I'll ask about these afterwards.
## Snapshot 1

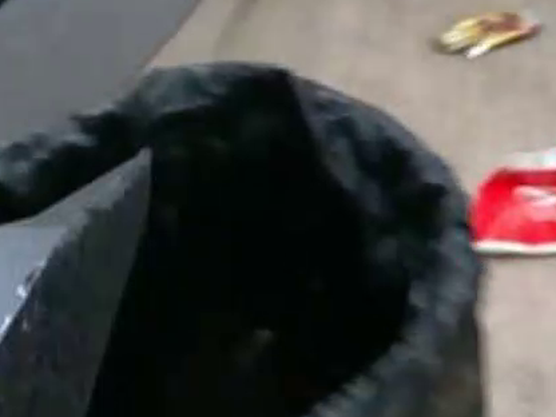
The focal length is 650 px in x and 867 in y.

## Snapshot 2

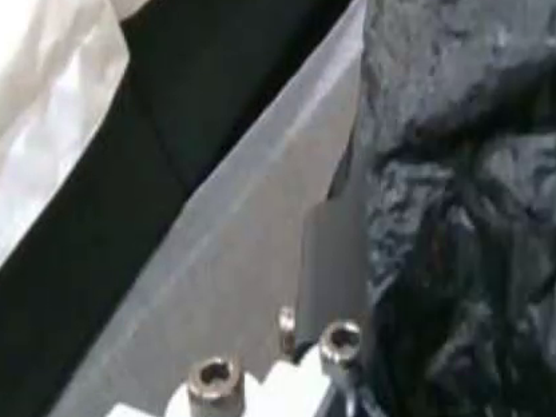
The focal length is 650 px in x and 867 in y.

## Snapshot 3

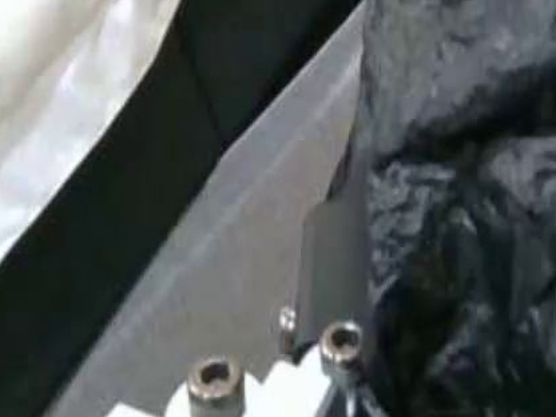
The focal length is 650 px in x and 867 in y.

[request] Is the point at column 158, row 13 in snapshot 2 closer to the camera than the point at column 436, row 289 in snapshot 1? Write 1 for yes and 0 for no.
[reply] 0
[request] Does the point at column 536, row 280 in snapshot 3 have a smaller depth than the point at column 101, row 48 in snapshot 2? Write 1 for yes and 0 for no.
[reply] 1
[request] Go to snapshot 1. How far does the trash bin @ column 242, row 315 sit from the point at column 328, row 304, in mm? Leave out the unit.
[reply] 72
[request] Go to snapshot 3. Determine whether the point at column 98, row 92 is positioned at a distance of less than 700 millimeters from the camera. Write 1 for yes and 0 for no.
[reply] 1
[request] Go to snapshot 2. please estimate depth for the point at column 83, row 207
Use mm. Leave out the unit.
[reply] 472
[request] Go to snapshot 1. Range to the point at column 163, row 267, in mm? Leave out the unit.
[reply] 471
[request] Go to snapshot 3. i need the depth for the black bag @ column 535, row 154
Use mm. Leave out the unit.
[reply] 85
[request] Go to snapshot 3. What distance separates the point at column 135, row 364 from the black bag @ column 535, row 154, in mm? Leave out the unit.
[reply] 394
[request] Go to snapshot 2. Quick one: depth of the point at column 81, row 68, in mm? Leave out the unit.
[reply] 392
